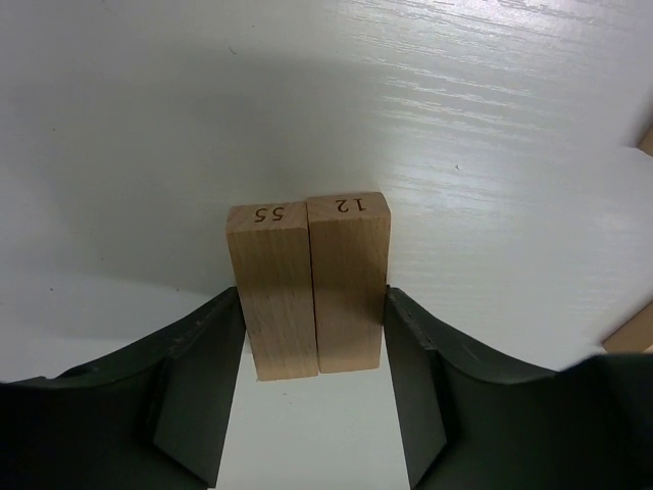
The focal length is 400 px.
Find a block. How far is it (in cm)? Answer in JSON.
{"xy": [350, 225], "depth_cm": 11.6}
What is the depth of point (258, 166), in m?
0.119
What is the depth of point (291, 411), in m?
0.201
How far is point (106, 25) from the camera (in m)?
0.094
